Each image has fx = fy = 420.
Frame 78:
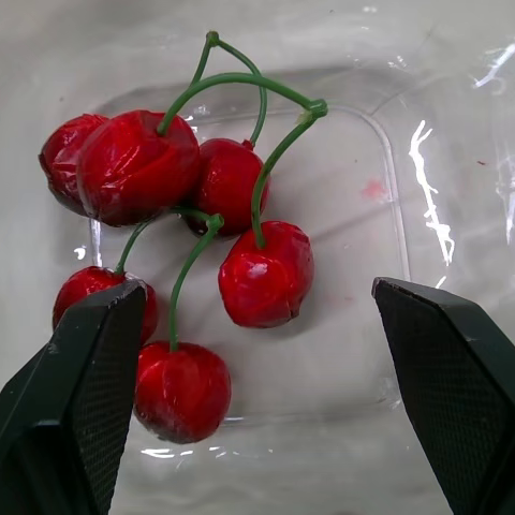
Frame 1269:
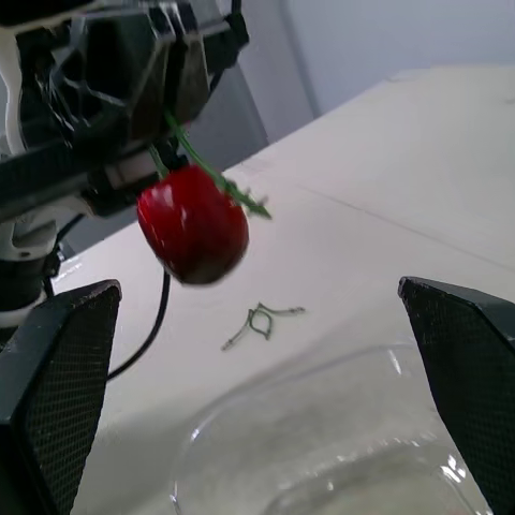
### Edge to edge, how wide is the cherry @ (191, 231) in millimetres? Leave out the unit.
24

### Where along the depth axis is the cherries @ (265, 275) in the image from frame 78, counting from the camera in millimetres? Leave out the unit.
108

